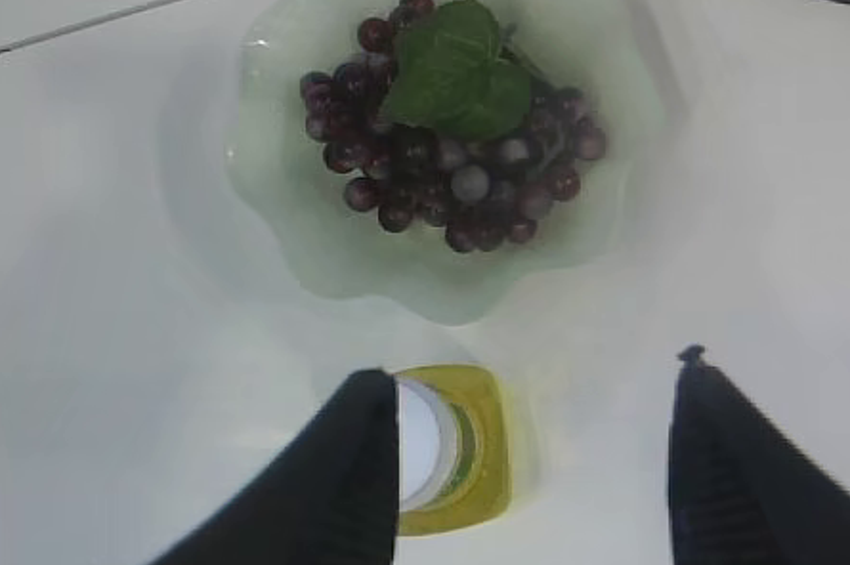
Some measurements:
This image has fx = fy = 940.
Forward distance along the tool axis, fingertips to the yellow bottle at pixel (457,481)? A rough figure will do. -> The forward offset of the yellow bottle at pixel (457,481) from the gripper's fingertips along the gripper's axis is 0.16 m.
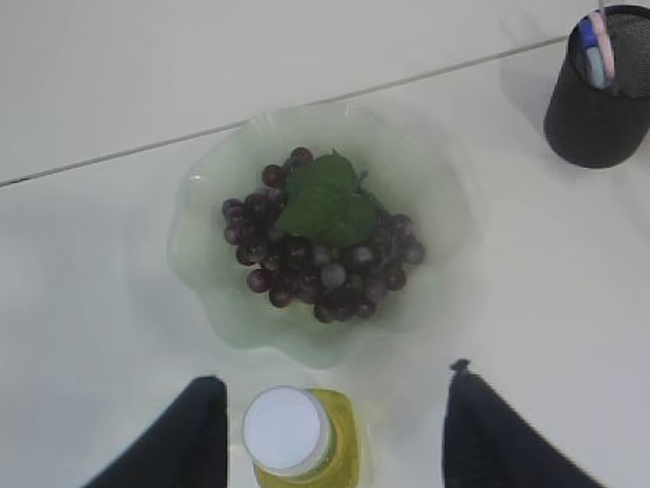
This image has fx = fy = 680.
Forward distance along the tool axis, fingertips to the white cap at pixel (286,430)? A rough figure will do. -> The forward offset of the white cap at pixel (286,430) from the gripper's fingertips along the gripper's axis is 0.17 m.
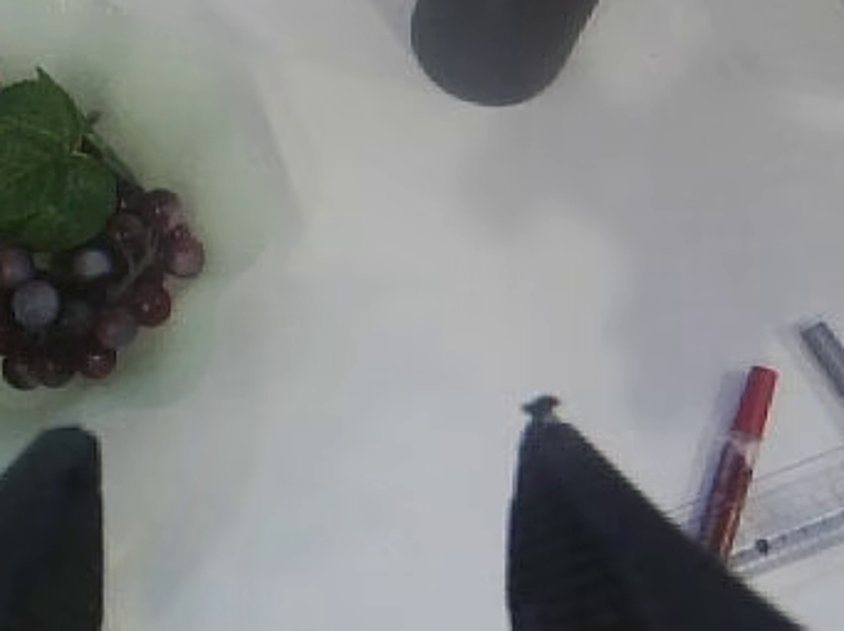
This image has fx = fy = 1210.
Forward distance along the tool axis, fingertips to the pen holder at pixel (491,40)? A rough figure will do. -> The forward offset of the pen holder at pixel (491,40) from the gripper's fingertips along the gripper's axis is 0.42 m.
